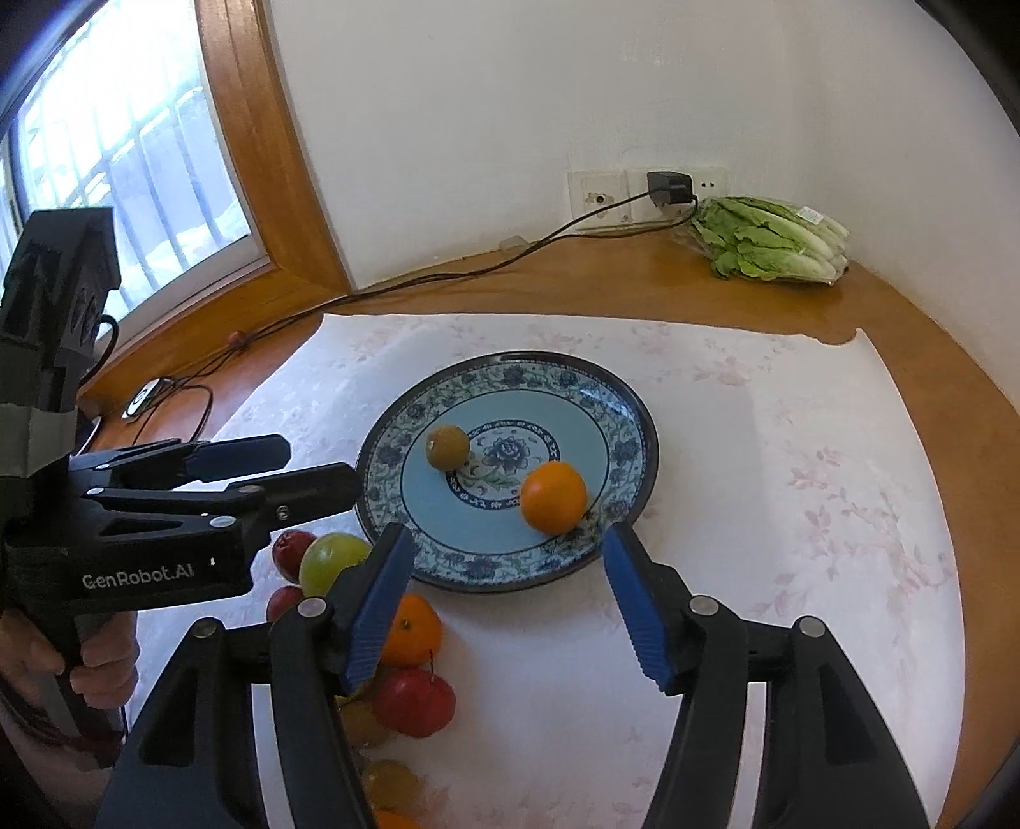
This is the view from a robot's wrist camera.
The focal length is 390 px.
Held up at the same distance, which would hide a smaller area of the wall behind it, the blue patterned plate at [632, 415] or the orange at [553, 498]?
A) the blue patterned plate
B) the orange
B
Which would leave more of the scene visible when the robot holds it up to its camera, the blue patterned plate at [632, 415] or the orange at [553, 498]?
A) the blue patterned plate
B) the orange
B
